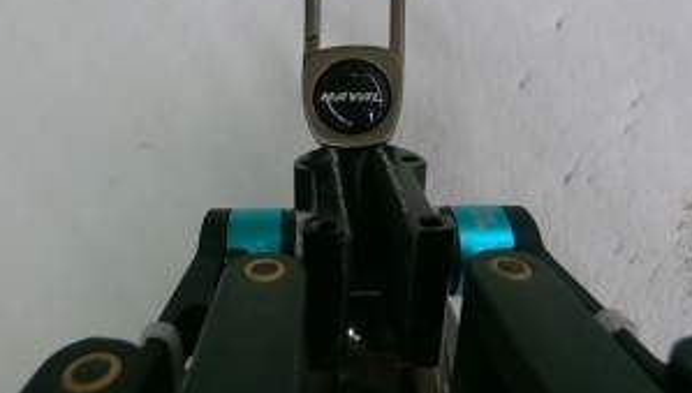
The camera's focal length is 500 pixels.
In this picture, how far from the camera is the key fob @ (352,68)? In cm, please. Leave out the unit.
10.7
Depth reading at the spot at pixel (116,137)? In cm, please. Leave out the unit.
14.5
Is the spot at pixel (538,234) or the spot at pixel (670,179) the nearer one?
spot at pixel (538,234)
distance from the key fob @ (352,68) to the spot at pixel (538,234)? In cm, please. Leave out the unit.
4.9
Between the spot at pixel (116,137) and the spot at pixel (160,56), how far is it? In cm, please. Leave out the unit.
2.8
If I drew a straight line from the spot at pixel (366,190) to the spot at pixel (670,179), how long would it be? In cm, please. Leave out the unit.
8.2
